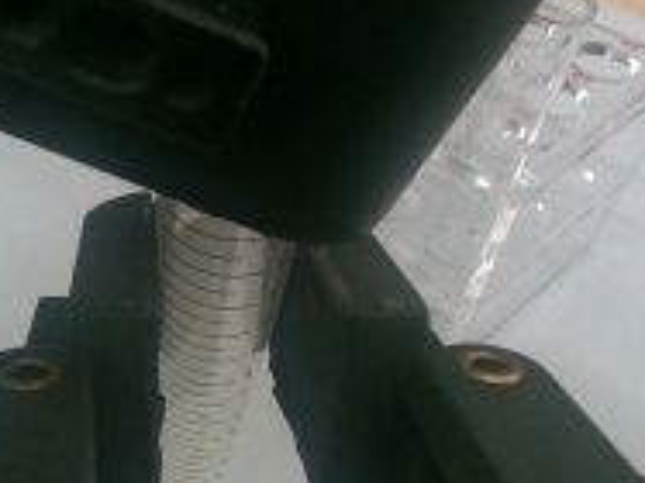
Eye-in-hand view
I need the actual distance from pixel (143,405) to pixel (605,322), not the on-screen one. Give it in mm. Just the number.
204
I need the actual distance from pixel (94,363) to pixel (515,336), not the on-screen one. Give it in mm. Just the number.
187
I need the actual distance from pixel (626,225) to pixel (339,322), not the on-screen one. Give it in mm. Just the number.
229
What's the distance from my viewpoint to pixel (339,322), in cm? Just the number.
7.8
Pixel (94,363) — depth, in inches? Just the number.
2.9
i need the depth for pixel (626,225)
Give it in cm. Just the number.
28.4
